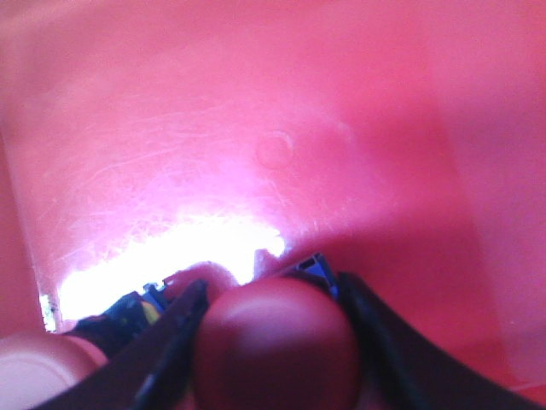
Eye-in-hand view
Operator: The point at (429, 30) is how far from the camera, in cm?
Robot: It's 16.4 cm away.
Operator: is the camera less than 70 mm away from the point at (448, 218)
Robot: Nope.
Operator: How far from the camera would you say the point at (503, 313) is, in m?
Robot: Roughly 0.156 m.
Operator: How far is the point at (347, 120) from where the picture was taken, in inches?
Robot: 6.6 in.
